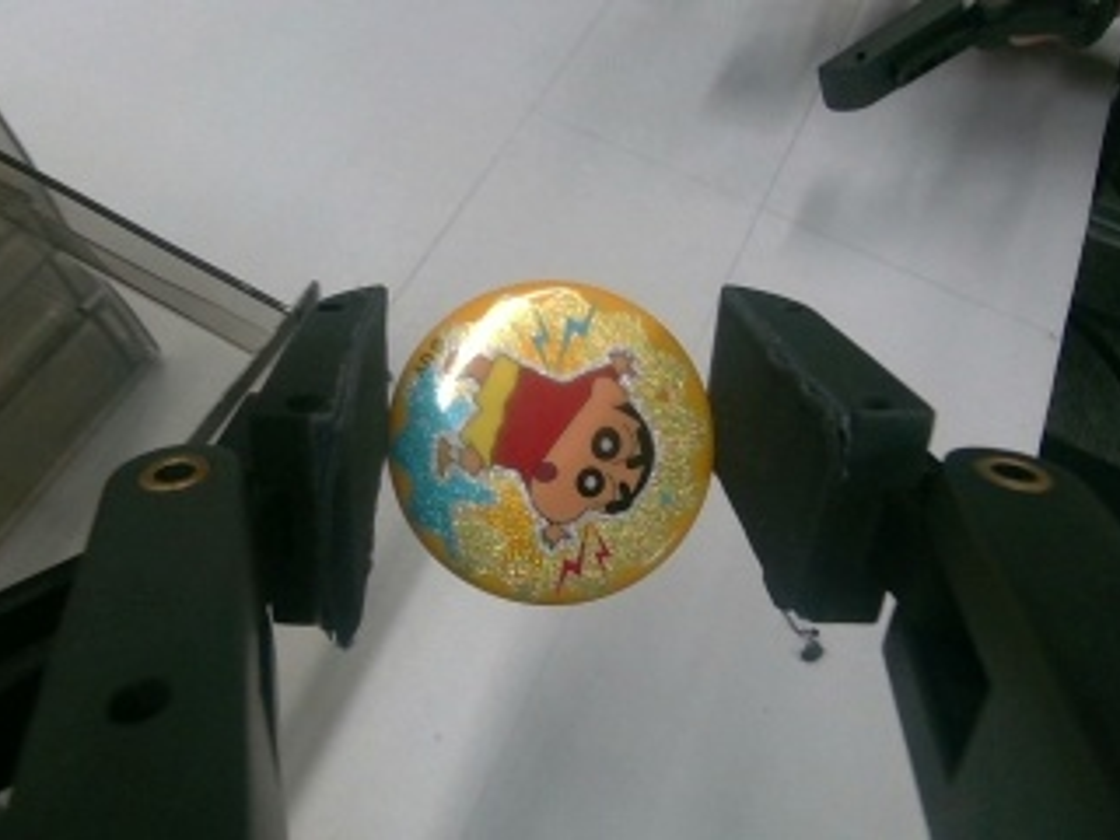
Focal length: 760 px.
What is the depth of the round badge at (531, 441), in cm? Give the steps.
Physical span ≈ 4.1 cm
Opposite edges: (390, 441), (712, 441)
Span in pixels = 712 − 390 = 322 px
Depth = focal length × physical span ÷ span in pixels = 760 × 4.1 ÷ 322 = 9.7 cm
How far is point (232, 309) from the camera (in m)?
0.139
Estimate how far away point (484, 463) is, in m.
0.092
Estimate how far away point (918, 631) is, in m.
0.074
